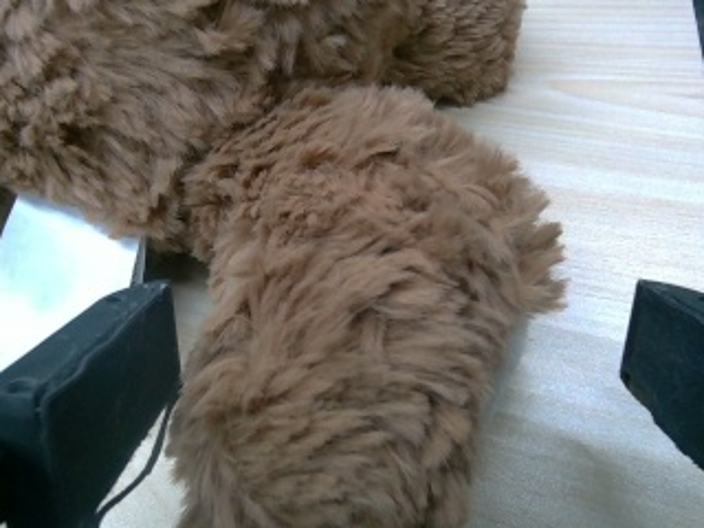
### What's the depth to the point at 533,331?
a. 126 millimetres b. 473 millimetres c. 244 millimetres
a

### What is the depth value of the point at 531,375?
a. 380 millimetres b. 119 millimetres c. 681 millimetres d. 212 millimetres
b

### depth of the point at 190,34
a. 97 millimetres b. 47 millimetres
a

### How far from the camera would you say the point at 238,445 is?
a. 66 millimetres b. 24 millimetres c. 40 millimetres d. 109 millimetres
a

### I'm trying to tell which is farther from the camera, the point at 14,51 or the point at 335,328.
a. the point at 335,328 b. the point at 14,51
b

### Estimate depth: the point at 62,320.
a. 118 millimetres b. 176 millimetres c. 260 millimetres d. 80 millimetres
a

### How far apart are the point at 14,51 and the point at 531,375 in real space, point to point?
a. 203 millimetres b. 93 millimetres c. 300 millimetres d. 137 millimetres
d

